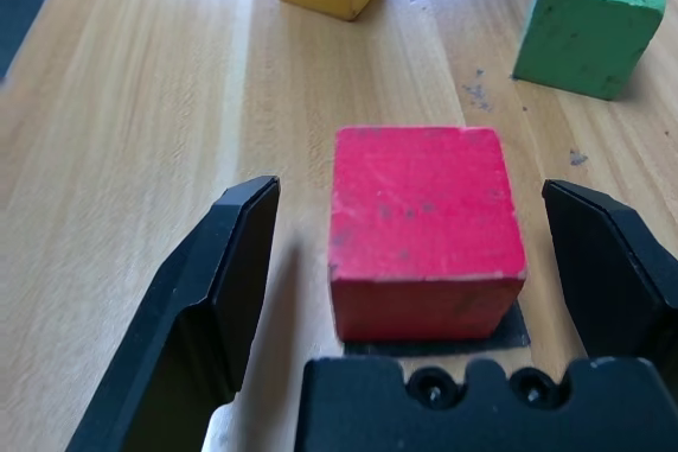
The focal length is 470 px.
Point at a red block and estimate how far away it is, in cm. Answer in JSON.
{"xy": [428, 263], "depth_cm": 9.1}
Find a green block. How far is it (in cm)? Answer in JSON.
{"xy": [599, 6], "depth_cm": 15.1}
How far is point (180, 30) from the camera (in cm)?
19.9
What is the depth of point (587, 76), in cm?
16.9
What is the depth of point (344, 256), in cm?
9.2
